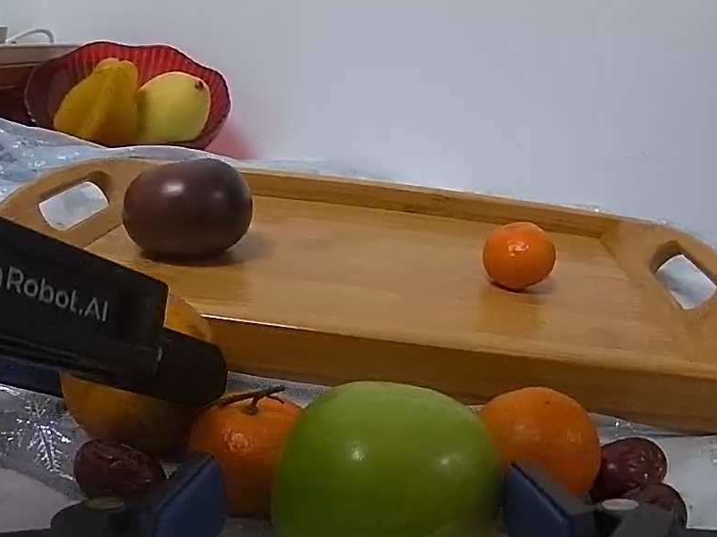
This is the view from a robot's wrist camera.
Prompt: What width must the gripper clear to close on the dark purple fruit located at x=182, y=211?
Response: Roughly 0.066 m.

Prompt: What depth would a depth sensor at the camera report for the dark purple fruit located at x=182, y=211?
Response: Roughly 0.320 m.

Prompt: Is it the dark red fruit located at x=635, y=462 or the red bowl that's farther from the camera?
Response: The red bowl.

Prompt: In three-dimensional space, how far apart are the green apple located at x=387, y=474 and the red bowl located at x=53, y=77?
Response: Roughly 0.692 m.

